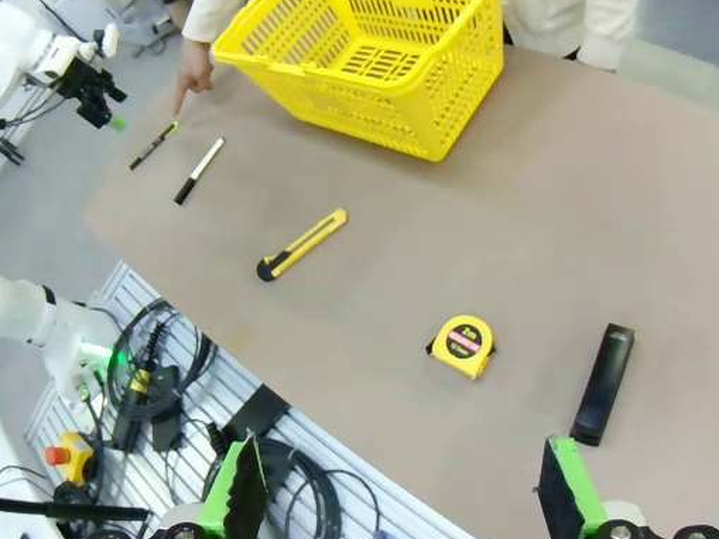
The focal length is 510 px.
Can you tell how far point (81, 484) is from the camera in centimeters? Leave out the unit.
82.4
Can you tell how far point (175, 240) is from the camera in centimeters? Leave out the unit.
80.3
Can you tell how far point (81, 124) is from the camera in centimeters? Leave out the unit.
306.5
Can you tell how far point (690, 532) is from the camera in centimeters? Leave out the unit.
7.8
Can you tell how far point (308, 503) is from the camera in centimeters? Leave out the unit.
68.7
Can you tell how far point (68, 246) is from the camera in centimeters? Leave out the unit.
251.1
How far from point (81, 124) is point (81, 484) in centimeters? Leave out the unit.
297.1
